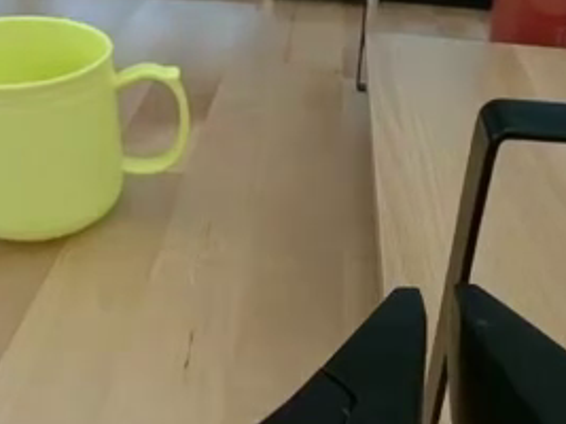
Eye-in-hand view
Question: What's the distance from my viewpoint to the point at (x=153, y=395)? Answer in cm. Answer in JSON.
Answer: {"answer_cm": 28.9}

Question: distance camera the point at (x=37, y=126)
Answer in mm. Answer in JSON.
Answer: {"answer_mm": 326}

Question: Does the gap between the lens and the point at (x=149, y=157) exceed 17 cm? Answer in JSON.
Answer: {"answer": true}

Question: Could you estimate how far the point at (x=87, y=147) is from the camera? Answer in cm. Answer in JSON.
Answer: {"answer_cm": 35.0}

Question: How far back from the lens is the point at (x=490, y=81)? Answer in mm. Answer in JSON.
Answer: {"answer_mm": 449}

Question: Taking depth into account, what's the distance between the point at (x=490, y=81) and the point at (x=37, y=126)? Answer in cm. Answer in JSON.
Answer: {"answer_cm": 28.4}

